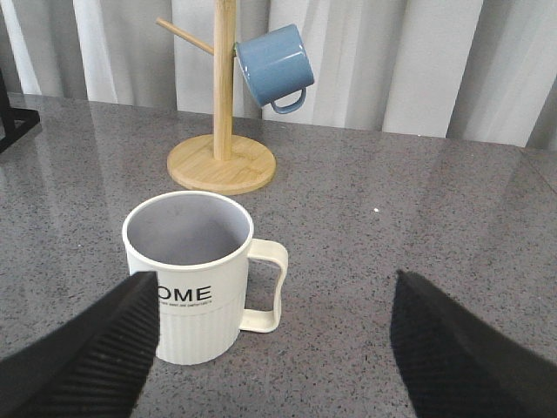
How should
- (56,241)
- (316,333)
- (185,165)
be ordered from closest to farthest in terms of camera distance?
(316,333) < (56,241) < (185,165)

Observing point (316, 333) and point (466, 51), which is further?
point (466, 51)

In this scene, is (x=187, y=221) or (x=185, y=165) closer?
(x=187, y=221)

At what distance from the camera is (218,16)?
432 millimetres

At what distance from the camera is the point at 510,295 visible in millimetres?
390

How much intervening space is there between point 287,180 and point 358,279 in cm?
17.1

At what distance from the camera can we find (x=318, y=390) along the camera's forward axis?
298 millimetres

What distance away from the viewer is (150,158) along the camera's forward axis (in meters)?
0.536

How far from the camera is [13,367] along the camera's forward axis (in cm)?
6.9

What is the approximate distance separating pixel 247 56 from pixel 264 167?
0.437 feet

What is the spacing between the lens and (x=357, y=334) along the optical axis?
0.339 metres

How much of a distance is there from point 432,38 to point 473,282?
33.0cm

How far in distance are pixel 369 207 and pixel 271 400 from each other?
10.08 inches

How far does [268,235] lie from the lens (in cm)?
43.1

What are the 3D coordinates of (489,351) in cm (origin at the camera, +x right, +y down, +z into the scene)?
(3.8, 2.7, 7.7)

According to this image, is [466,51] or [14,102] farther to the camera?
[14,102]

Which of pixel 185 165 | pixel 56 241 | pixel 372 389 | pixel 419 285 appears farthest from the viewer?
pixel 185 165

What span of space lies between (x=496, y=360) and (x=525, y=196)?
1.741 feet

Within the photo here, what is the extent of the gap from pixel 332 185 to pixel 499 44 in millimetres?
301

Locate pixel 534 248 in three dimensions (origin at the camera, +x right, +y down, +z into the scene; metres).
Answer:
(0.269, 0.052, 0.449)

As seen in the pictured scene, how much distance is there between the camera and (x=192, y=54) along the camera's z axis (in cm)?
62.1

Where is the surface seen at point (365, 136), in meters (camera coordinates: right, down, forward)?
(0.132, -0.092, 0.633)

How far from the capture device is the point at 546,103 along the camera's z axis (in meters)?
0.625
